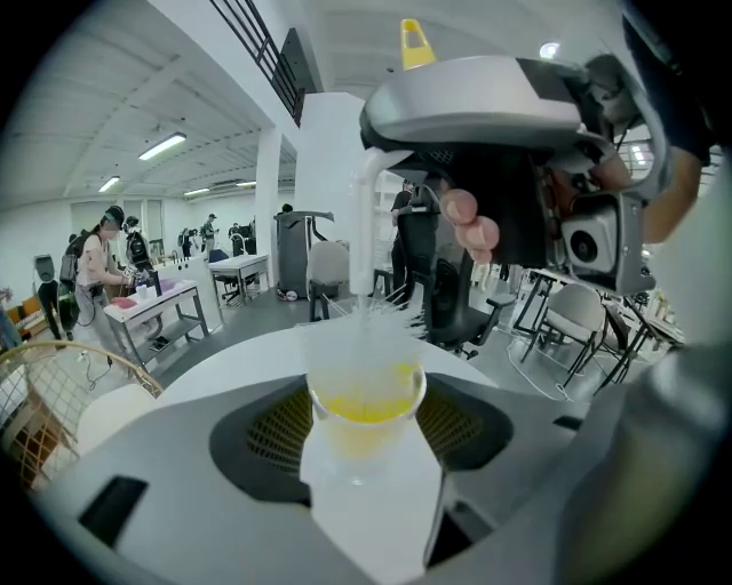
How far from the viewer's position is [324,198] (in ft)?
9.394

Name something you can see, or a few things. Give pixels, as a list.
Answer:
- cup [363,413]

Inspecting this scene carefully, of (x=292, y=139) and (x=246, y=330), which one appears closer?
(x=246, y=330)

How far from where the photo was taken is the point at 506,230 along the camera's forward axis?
7.9 cm

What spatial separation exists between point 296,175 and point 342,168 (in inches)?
33.76

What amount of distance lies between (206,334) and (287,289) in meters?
1.005

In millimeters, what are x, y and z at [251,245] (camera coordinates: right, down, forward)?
(-1705, -715, 2294)

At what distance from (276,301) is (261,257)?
2.159 ft

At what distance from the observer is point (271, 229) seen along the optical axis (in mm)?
2188

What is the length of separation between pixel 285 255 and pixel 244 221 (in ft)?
15.173

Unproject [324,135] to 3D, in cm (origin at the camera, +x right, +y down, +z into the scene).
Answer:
(-72.6, -289.8, 248.3)

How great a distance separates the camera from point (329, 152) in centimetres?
260.1

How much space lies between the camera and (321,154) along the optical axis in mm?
2610

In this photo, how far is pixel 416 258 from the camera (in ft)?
2.882

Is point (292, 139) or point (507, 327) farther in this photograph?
point (292, 139)

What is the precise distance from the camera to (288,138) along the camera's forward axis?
209.9 centimetres

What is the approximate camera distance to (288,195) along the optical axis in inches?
185.84

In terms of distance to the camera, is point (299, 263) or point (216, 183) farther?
point (216, 183)
